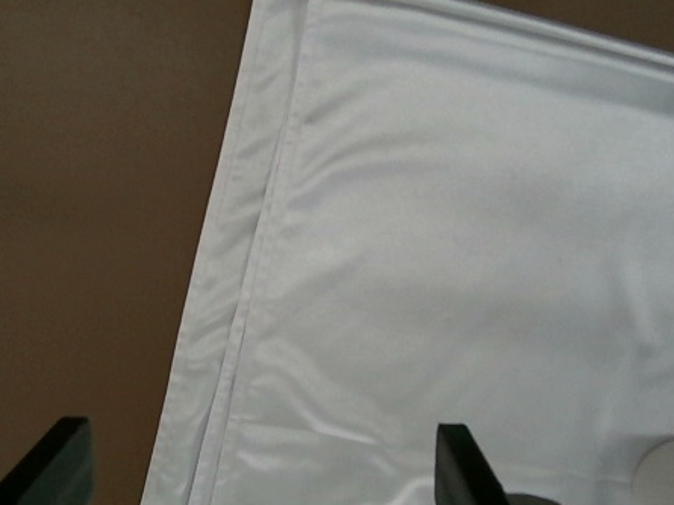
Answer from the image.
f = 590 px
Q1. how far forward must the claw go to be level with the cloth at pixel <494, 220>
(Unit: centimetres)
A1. 30.8 centimetres

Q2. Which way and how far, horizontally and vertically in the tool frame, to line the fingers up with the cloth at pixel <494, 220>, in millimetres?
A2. right: 163 millimetres; up: 41 millimetres

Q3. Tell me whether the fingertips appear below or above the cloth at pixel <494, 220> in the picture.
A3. below

